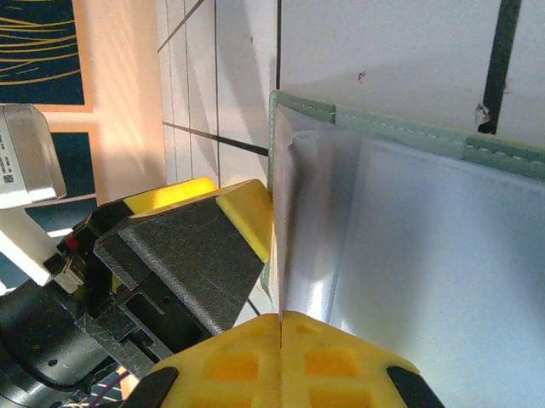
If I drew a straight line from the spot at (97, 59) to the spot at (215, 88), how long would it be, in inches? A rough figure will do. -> 16 inches
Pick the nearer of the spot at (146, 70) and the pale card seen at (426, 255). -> the pale card seen at (426, 255)
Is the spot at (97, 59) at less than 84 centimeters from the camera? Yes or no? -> yes
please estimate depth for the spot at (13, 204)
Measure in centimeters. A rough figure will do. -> 14 centimeters
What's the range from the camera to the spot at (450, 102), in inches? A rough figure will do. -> 3 inches
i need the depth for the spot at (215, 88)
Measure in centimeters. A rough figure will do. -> 24 centimeters
